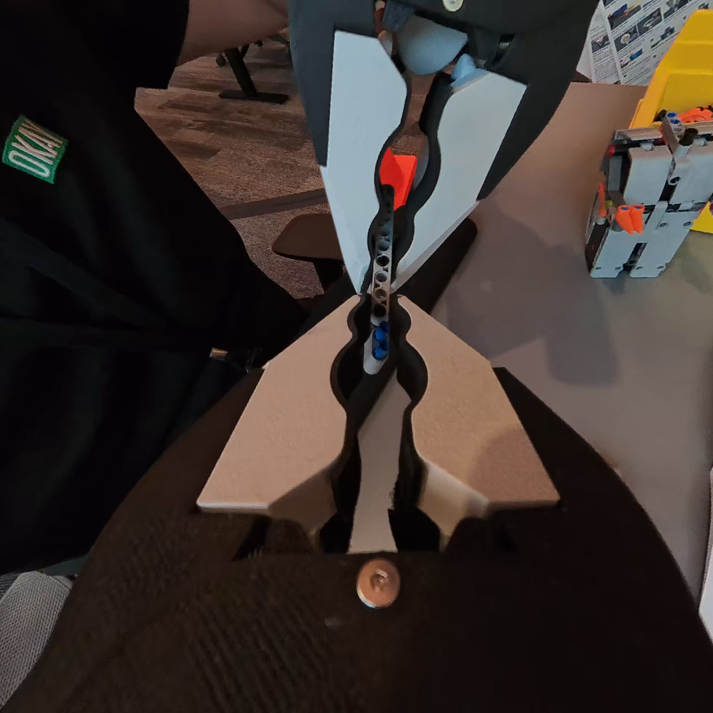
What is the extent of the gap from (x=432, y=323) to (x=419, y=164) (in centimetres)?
47.3

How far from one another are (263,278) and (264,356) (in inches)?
3.90

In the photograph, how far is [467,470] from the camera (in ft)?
0.23

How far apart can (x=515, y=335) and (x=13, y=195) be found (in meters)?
0.36

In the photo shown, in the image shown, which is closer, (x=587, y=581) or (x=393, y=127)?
(x=587, y=581)

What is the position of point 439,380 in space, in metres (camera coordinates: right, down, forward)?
(0.021, 0.006, 0.090)

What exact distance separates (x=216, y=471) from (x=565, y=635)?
0.199ft

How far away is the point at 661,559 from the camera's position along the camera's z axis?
0.06 meters

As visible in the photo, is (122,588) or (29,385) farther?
(29,385)

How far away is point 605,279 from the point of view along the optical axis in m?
0.31

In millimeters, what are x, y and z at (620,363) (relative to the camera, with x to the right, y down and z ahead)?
(211, 5, 274)

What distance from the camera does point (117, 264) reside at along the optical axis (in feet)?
0.87

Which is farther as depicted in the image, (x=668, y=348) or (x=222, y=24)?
(x=222, y=24)

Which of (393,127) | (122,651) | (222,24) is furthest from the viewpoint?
(222,24)

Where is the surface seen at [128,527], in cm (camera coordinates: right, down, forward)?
(-3.7, 2.8, 6.7)

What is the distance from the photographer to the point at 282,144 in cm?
195.7

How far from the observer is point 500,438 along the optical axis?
7.5 centimetres

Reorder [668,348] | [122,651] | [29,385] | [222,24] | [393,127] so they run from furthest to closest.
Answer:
[222,24]
[668,348]
[29,385]
[393,127]
[122,651]

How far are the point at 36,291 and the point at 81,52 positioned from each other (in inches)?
6.44

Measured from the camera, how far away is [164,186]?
291 millimetres

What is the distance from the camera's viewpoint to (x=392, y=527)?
26.3 centimetres

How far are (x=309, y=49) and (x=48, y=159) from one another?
0.22 meters

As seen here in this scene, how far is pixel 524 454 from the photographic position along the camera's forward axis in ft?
0.23
